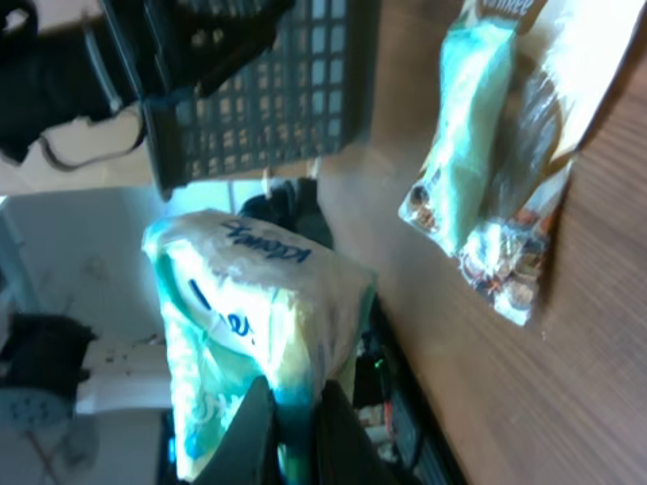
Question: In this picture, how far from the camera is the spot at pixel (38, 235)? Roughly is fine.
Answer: Looks like 338 centimetres.

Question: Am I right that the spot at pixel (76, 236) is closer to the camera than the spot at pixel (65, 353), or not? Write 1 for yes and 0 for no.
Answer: 0

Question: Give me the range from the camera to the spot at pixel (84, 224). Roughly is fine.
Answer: Estimated at 349 centimetres.

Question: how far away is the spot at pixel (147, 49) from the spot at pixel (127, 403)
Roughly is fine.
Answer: About 33 centimetres.

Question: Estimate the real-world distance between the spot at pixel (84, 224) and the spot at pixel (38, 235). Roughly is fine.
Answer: I get 34 centimetres.

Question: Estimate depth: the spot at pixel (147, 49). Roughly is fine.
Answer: It's roughly 24 centimetres from the lens.

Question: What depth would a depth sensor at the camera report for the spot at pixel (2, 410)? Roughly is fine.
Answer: Looks like 38 centimetres.

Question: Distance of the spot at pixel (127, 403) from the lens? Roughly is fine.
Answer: About 42 centimetres from the camera.

